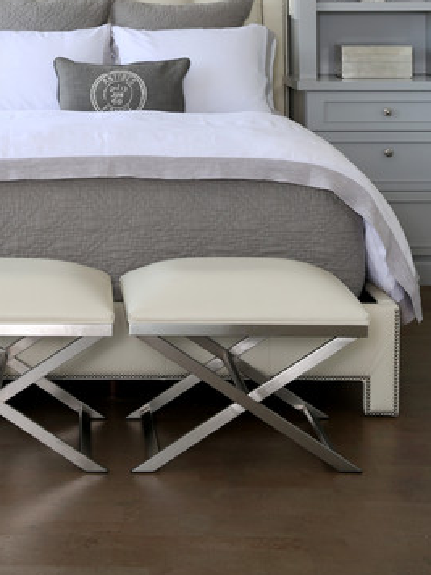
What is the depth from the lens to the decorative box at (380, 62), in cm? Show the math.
Edge pixels: (339, 62), (413, 62)
Physical size parallel to the image plane ≈ 30.5 cm
Size in the image = 413 - 339 = 74 px
Focal length ≈ 1100 px
Depth = focal length · physical size / size in the image = 1100 · 30.5 / 74 = 453.4 cm
